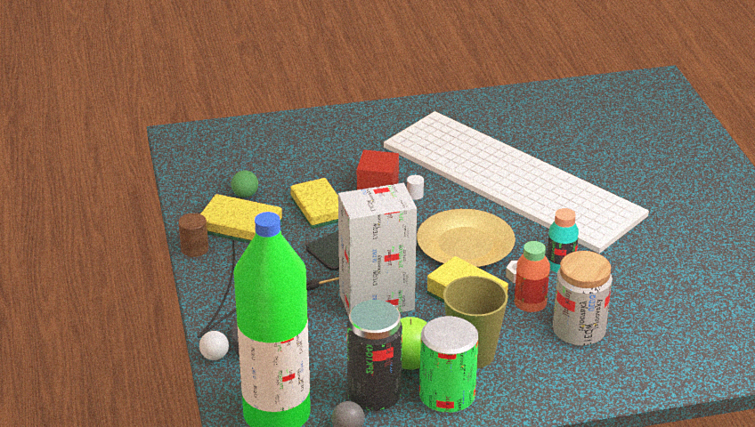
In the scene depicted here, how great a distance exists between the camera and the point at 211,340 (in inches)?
79.62

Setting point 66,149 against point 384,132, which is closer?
point 384,132

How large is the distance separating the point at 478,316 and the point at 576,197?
443 mm

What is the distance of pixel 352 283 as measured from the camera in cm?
207.5

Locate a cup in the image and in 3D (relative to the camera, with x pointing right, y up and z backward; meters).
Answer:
(478, 310), at (0.139, -0.134, -2.054)

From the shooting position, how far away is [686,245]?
7.422ft

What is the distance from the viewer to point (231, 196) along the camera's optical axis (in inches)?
93.10

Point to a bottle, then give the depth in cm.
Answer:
(272, 329), 182.6 cm

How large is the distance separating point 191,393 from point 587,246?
1240 millimetres

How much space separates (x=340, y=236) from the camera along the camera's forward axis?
6.851 feet

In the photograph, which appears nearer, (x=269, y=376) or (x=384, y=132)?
(x=269, y=376)

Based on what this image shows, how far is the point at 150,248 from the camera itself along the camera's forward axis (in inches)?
142.91

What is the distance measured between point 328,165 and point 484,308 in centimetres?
49.7

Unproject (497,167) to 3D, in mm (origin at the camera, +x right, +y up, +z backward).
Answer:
(192, 74, -2402)

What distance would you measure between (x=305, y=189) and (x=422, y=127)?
270mm

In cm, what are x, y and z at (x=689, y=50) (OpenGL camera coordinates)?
(92.4, 48.4, -443.1)

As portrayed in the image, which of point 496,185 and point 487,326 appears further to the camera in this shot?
point 496,185

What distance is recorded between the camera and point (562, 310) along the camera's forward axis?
80.61 inches

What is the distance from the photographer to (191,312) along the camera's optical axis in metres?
2.13
